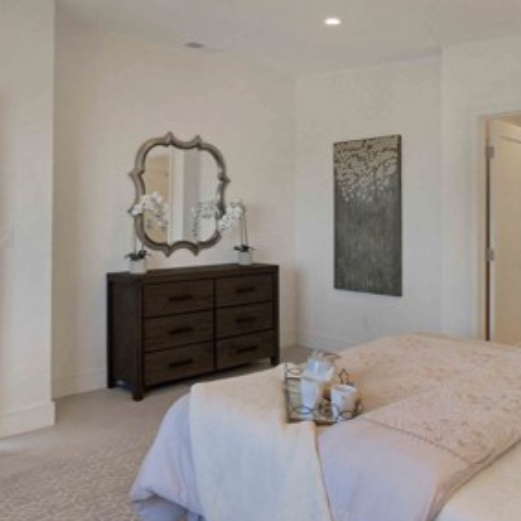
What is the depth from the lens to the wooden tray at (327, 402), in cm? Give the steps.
Opposite edges: (283, 394), (360, 394)
Actual size parallel to the image plane ≈ 24.2 cm
Size in the image = 360 - 283 = 77 px
Focal length ≈ 610 px
Distance from the camera = focal length * actual size / size in the image = 610 * 24.2 / 77 = 191.7 cm
